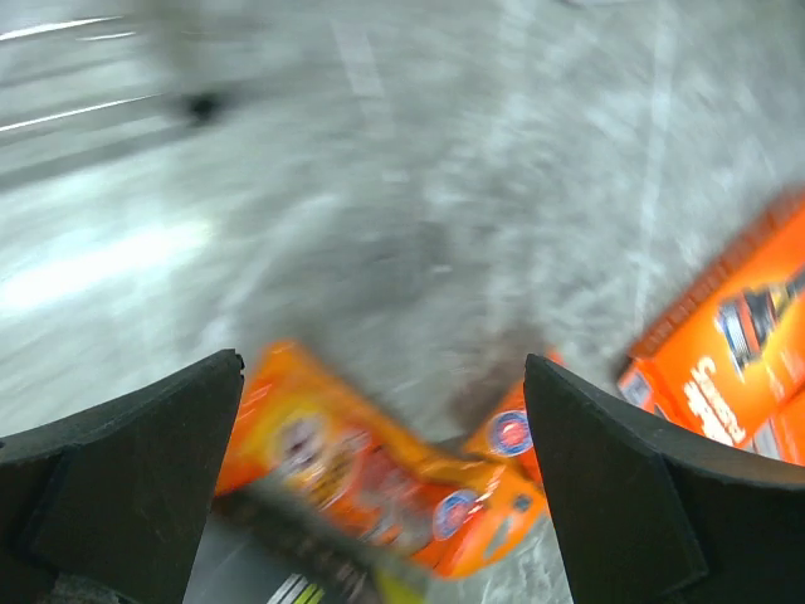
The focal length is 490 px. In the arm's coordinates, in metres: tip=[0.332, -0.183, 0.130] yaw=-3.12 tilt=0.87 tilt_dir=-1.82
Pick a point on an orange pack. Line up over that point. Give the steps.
Orange pack: at (448, 512)
Where the gripper would land: (325, 327)
Error right in the picture ≈ 0.059 m
Error up in the picture ≈ -0.094 m
Picture right, in the arm's axes = (cos(yaw), sin(yaw)) = (cos(-3.12), sin(-3.12)) = (-1.000, -0.022)
Picture up, in the arm's axes = (-sin(yaw), cos(yaw)) = (0.022, -1.000)
Move = error right × picture right + error up × picture up = 0.059 × (-1.000, -0.022) + (-0.094) × (0.022, -1.000) = (-0.061, 0.093) m
New position = tip + move = (0.332, -0.183) + (-0.061, 0.093) = (0.271, -0.090) m
Length of the move = √((-0.061)² + 0.093²) = 0.111 m
Lined up already (within 0.02 m)? 0.111 ≥ 0.02, so no
